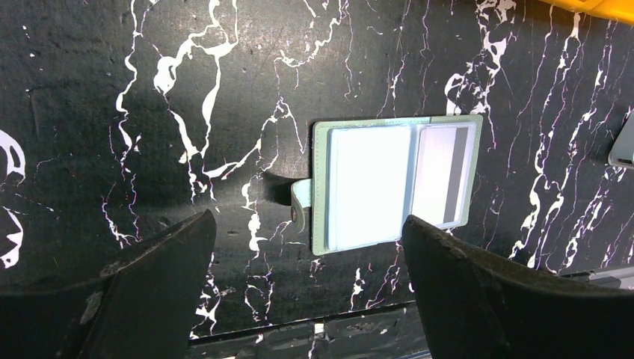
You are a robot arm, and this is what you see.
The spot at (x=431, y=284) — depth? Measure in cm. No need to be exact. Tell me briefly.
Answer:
Somewhere near 11 centimeters.
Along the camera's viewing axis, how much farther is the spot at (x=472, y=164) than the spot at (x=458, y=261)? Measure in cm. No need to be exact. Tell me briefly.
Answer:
Something like 20 centimeters.
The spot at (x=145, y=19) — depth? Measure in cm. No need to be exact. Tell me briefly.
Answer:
17 centimeters from the camera.
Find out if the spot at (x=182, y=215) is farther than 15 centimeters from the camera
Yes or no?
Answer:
Yes.
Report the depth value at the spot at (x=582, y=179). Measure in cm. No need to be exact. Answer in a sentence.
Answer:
The spot at (x=582, y=179) sits about 38 centimeters away.
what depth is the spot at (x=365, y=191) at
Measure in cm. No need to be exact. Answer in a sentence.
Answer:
I'd say 25 centimeters.
